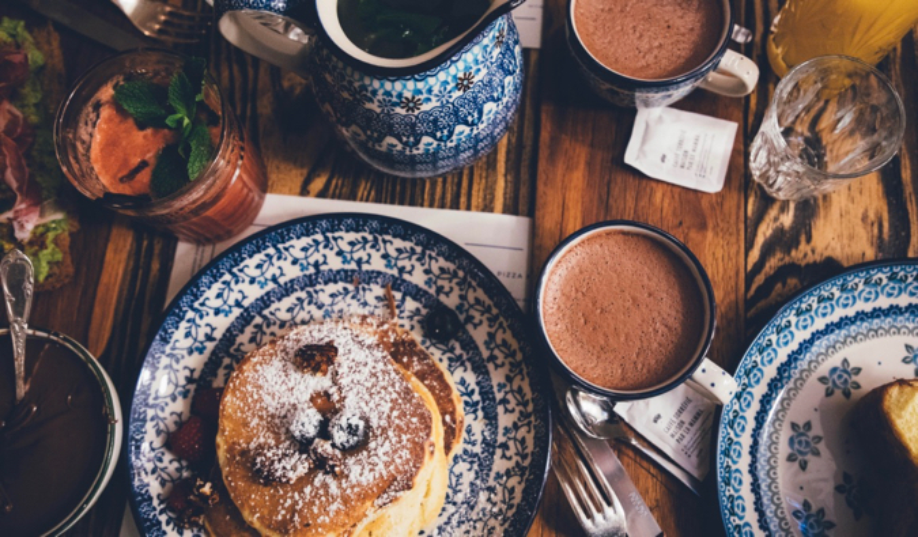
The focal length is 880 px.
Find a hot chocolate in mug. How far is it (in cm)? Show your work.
Position in the image: (702, 318)
Edges: (550, 256), (735, 392)
Span in the image = sqrt((735 - 550)^2 + (392 - 256)^2) = 230 px
Real span ≈ 11.8 cm
Distance from the camera = focal length * real span / span in the image = 880 * 11.8 / 230 = 45.1 cm
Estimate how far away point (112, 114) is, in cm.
47.6
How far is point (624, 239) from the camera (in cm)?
47.0
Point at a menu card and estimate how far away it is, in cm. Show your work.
Position in the image: (445, 222)
Edges: (178, 244), (529, 235)
Span in the image = sqrt((529 - 178)^2 + (244 - 235)^2) = 351 px
Real span ≈ 20.5 cm
Distance from the camera = focal length * real span / span in the image = 880 * 20.5 / 351 = 51.4 cm
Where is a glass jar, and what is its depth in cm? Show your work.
Position in the image: (196, 199)
Edges: (71, 93), (256, 215)
Span in the image = sqrt((256 - 71)^2 + (215 - 93)^2) = 222 px
Real span ≈ 12.0 cm
Distance from the camera = focal length * real span / span in the image = 880 * 12.0 / 222 = 47.6 cm
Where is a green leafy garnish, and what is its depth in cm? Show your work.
Position in the image: (174, 118)
Edges: (169, 80), (181, 186)
Span in the image = sqrt((181 - 169)^2 + (186 - 80)^2) = 107 px
Real span ≈ 5.6 cm
Distance from the camera = focal length * real span / span in the image = 880 * 5.6 / 107 = 46.1 cm
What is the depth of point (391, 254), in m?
0.50
